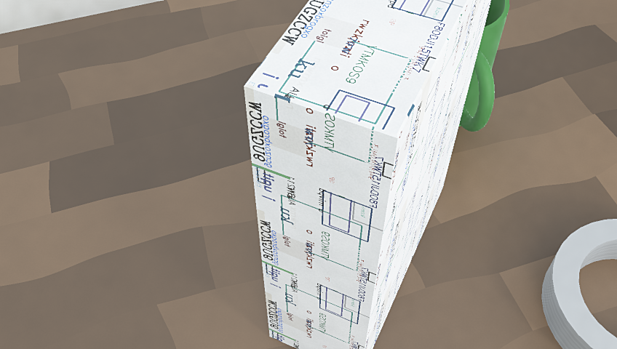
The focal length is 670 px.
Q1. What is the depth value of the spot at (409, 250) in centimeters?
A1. Depth: 40.5 cm.

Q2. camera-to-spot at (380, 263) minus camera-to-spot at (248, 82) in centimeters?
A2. 5.6 cm farther.

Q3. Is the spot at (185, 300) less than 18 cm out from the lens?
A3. No.

